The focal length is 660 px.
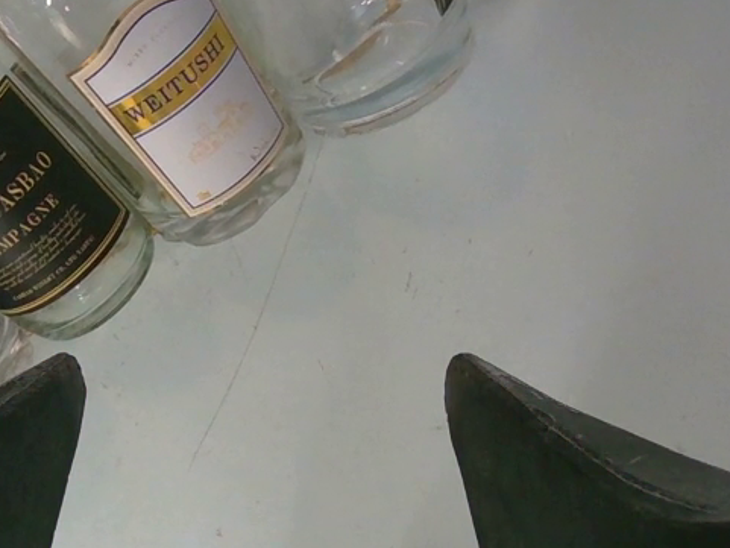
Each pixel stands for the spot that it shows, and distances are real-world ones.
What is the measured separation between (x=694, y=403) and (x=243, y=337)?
0.743 ft

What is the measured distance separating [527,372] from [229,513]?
170mm

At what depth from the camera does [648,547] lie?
0.073m

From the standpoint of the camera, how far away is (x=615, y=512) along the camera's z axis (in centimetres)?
8.0

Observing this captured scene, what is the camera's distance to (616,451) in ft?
0.305

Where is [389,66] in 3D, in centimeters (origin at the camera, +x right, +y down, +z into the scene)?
(0.9, -9.0, 28.9)

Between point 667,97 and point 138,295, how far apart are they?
29.6cm

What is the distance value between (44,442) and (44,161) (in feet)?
0.556

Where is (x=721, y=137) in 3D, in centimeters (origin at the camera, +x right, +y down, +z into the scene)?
(17.7, -6.9, 36.0)

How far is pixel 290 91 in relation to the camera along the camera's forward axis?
306 mm

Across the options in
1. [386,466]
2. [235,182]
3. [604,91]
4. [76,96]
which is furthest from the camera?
[604,91]

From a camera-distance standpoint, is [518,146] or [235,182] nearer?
[235,182]

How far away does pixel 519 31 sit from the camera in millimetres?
366

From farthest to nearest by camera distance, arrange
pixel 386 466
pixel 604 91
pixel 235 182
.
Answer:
pixel 604 91, pixel 386 466, pixel 235 182

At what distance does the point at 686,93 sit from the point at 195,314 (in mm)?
279

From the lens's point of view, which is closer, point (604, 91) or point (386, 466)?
point (386, 466)

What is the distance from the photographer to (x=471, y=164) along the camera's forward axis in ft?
1.172

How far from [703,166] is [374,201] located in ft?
0.542

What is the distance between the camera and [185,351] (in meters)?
0.344

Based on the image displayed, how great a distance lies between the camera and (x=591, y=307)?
13.76 inches

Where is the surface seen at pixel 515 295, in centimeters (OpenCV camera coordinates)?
(7.5, 1.1, 35.0)

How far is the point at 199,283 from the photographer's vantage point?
34.8cm

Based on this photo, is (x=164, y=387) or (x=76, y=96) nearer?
(x=76, y=96)
